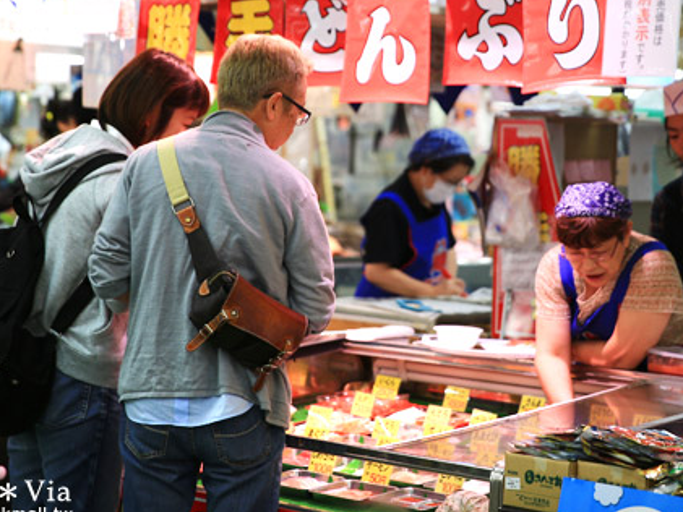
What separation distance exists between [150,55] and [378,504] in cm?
148

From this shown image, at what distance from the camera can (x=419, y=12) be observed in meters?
4.57

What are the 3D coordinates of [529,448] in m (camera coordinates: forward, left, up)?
(2.85, -0.46, -0.47)

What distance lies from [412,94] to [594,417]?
1631 mm

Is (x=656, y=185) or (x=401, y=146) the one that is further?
(x=401, y=146)

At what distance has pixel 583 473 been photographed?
271 cm

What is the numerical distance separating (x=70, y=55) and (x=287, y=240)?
664cm

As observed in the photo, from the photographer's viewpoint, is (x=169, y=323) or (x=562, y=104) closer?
(x=169, y=323)

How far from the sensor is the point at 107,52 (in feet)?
17.7

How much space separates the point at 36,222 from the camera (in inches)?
137

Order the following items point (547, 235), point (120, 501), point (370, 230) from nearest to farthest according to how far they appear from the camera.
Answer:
point (120, 501) → point (547, 235) → point (370, 230)

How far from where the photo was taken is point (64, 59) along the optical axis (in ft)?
30.1

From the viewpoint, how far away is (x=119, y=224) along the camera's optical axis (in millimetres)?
3086

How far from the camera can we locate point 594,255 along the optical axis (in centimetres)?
389

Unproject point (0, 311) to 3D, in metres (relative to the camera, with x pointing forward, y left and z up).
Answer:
(3.38, 0.97, -0.16)

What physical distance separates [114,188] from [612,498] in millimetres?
1600

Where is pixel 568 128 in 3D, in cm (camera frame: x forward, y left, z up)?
(572, -113, 63)

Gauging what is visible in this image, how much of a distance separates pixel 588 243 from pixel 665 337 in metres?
0.67

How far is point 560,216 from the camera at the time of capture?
3827 millimetres

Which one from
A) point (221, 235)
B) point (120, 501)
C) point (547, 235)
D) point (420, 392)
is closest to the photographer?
point (221, 235)

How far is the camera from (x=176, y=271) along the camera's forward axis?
2.99 meters

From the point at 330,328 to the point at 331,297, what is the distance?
2.27m
